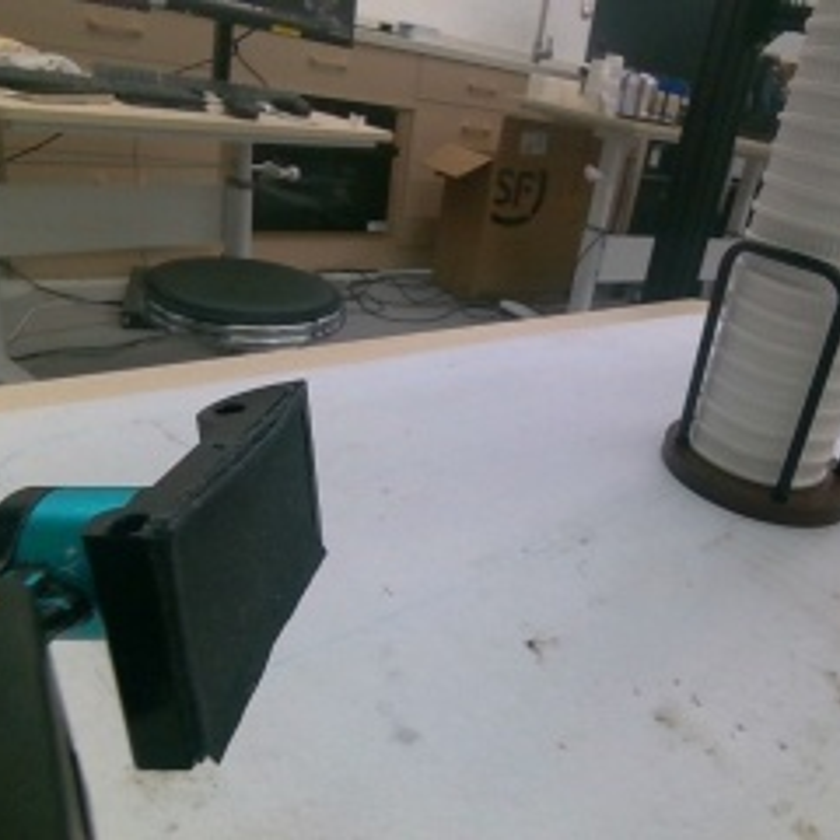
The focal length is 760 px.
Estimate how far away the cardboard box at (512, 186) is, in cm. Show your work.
Real size ~ 61.3 cm
Opposite edges: (512, 117), (512, 295)
Apparent size = 295 - 117 = 178 px
Distance = focal length * real size / apparent size = 760 * 61.3 / 178 = 261.7 cm
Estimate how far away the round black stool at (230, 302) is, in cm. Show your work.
Real size ~ 31.0 cm
Opposite edges: (131, 302), (341, 302)
Apparent size = 341 - 131 = 210 px
Distance = focal length * real size / apparent size = 760 * 31.0 / 210 = 112.2 cm
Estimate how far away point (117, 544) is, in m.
0.06
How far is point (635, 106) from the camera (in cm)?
224.0
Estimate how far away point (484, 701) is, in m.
0.24
